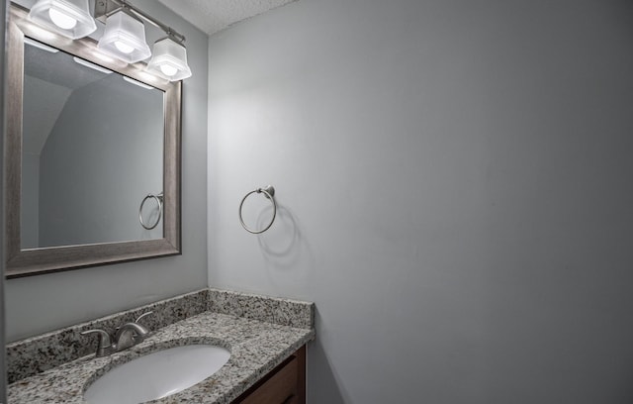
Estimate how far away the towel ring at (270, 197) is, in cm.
137.6
